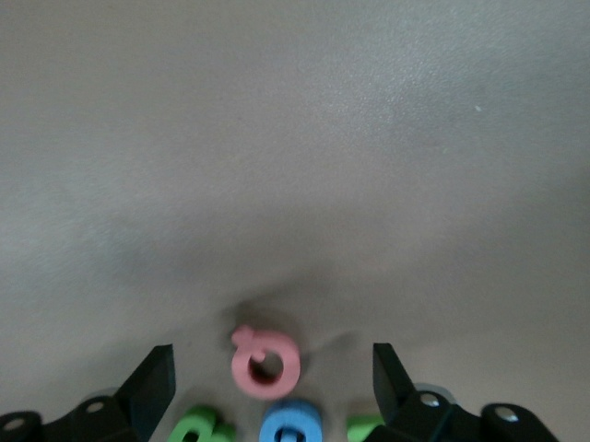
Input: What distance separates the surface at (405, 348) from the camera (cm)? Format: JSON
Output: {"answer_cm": 17}
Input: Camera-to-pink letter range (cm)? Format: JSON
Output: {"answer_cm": 18}
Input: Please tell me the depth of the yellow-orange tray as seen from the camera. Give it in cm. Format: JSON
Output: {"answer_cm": null}
